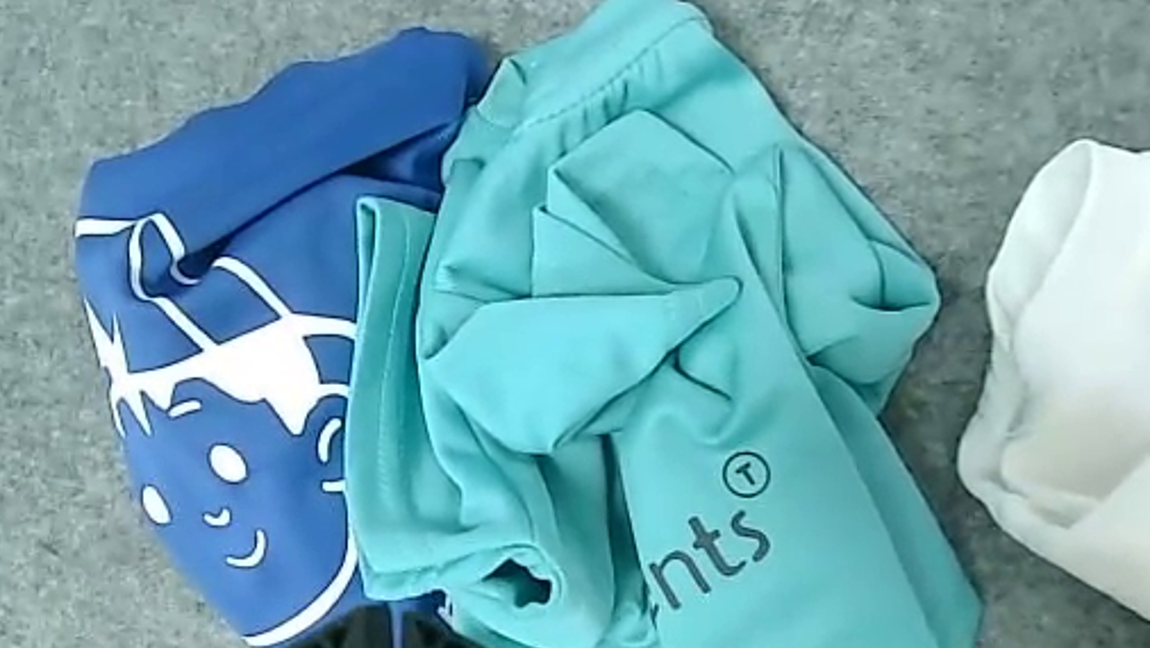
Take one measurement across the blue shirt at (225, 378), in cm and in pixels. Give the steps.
Actual size ≈ 15.2 cm
Edge pixels: (179, 567), (303, 61)
Size in pixels = sqrt((303 - 179)^2 + (567 - 61)^2) = 521 px
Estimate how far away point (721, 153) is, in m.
0.283
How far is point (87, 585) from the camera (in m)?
0.333
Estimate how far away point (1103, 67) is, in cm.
27.8
